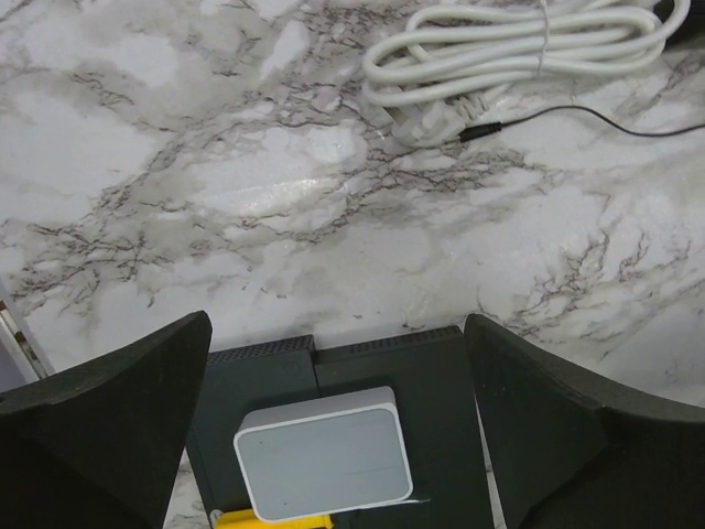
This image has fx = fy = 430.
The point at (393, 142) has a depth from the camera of 276 millimeters.
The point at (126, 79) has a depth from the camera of 270 millimeters.
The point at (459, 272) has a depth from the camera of 292 millimeters.
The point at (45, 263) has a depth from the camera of 295 millimeters.
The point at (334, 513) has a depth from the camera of 286 millimeters.
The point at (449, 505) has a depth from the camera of 300 millimeters.
